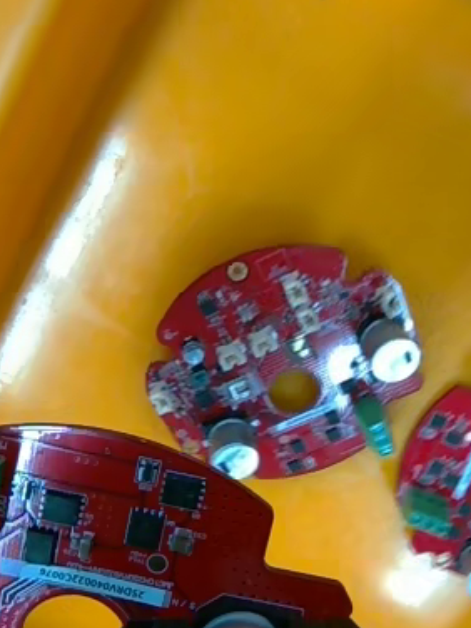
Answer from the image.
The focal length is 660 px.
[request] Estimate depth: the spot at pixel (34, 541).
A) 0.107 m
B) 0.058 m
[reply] A
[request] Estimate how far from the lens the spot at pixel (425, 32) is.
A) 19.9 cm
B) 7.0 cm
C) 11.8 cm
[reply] A
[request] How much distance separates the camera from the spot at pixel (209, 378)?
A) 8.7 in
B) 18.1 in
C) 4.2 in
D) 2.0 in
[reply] A
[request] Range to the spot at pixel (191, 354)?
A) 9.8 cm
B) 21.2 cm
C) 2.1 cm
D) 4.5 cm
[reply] B
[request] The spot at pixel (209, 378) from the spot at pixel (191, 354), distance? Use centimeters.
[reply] 1.3 cm
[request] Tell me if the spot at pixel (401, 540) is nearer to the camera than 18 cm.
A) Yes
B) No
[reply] B
